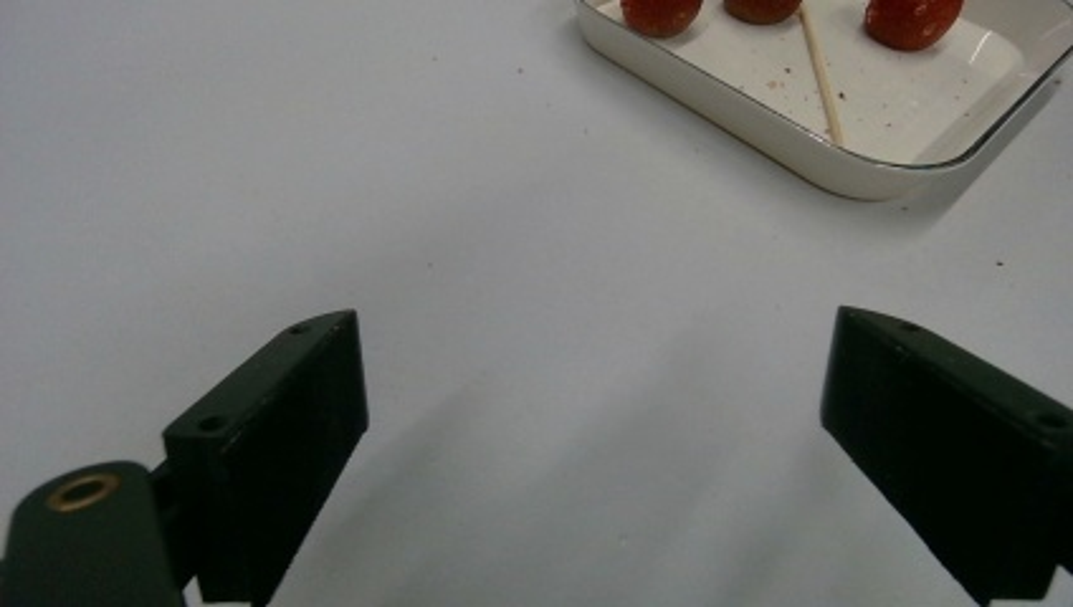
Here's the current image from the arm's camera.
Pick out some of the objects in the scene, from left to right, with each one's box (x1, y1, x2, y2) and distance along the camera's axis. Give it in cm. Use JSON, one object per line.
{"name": "white tray", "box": [574, 0, 1073, 200], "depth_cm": 18.7}
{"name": "wooden skewer", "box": [800, 3, 845, 147], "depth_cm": 20.5}

